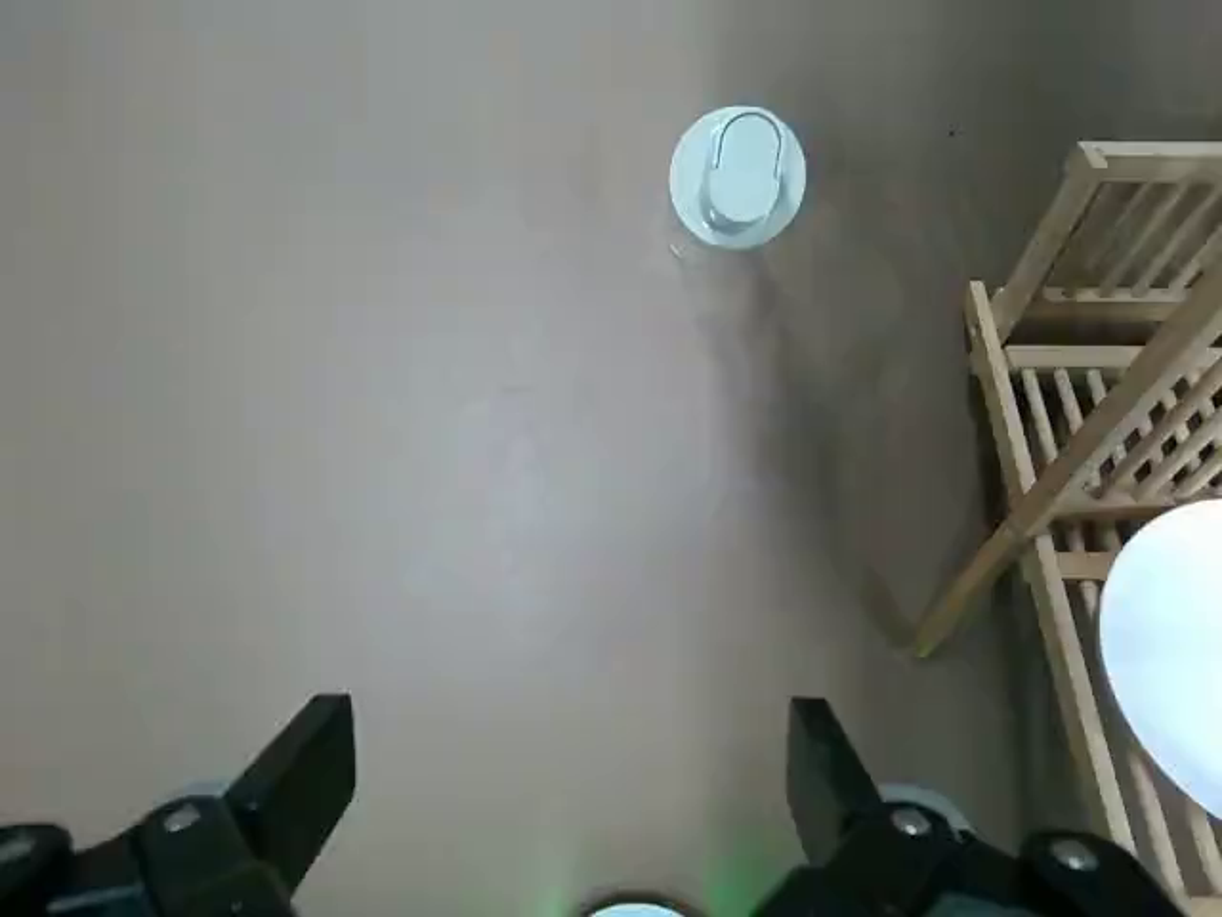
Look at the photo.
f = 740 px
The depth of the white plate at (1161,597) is 16.4 inches.
